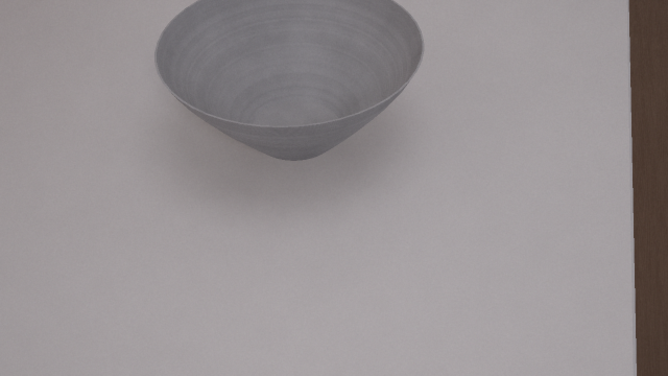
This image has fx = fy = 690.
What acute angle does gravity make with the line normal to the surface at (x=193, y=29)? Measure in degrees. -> 59 deg.
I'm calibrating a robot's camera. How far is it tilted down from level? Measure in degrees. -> 45 deg.
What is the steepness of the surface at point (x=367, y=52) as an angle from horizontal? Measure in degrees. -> 53 deg.
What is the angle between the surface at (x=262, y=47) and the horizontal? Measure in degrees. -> 53 deg.
